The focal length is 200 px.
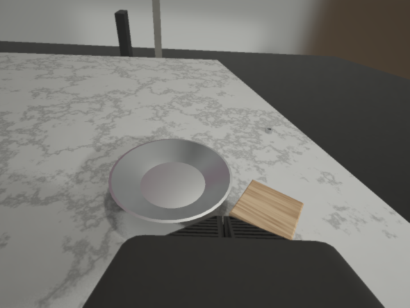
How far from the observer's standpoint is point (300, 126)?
1788mm

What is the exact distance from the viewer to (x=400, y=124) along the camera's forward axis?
79.00 inches

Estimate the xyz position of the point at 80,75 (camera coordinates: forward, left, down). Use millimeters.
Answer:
(579, 357, -226)

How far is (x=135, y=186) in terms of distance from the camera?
0.248m

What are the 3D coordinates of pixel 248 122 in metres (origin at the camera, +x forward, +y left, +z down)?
(0.425, -0.091, -0.065)

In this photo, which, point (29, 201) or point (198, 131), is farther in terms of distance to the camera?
point (198, 131)

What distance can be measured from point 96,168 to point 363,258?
329 mm

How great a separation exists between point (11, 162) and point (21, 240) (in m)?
0.138

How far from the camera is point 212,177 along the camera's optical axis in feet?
0.880

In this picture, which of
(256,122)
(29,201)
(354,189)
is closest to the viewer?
(29,201)

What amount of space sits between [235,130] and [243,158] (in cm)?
8.9

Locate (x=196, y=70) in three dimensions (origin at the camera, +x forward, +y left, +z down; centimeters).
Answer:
(71.9, 3.1, -29.7)

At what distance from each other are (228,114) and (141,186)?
269 mm

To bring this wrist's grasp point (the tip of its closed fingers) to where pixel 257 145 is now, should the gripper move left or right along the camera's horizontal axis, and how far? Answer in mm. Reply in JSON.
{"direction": "right", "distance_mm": 79}

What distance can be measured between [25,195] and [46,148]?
0.311 feet

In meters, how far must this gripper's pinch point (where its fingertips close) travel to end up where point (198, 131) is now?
0.244

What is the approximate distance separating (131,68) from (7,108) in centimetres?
36.2

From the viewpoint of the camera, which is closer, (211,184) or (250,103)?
(211,184)

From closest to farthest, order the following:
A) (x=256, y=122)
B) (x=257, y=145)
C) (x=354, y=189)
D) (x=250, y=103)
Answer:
(x=354, y=189) → (x=257, y=145) → (x=256, y=122) → (x=250, y=103)

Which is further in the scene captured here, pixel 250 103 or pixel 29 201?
pixel 250 103

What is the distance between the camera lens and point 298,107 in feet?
7.042

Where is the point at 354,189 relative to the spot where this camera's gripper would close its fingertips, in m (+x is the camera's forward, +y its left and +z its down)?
(0.129, -0.199, -0.004)

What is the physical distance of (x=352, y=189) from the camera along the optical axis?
0.941 feet

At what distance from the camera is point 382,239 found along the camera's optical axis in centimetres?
22.5

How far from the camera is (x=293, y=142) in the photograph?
0.376 meters

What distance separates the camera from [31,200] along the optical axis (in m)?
0.228
